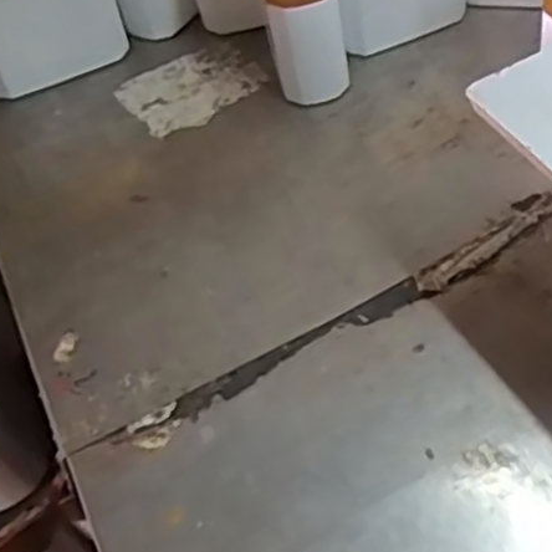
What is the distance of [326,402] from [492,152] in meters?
0.204

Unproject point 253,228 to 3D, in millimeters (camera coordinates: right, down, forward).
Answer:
(-14, -32, 532)

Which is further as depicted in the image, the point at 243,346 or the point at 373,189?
the point at 373,189

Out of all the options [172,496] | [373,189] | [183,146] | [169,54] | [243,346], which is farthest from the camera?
[169,54]

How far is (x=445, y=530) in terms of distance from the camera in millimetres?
384

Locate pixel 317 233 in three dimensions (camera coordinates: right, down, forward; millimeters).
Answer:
(27, -28, 517)

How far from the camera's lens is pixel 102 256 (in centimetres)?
54.7

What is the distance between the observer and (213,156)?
58.4 cm

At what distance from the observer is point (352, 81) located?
595 mm

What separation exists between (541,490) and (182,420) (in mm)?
191

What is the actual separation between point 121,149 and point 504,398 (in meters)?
0.338

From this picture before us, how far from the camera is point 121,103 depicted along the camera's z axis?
2.057 feet

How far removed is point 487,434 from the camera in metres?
0.407

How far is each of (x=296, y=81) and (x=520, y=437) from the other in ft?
1.004

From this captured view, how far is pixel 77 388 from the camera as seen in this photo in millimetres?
478

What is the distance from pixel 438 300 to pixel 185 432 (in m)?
0.158

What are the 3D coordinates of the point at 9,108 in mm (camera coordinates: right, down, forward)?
(-212, -137, 667)

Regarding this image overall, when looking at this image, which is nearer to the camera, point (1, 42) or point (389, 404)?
point (389, 404)

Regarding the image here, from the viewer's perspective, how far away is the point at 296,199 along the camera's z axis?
538 mm

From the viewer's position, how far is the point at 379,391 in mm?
442

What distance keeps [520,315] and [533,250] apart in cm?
4.8

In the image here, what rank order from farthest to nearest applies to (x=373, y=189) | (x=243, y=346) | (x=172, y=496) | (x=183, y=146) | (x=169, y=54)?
(x=169, y=54) → (x=183, y=146) → (x=373, y=189) → (x=243, y=346) → (x=172, y=496)

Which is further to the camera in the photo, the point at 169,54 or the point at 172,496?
the point at 169,54
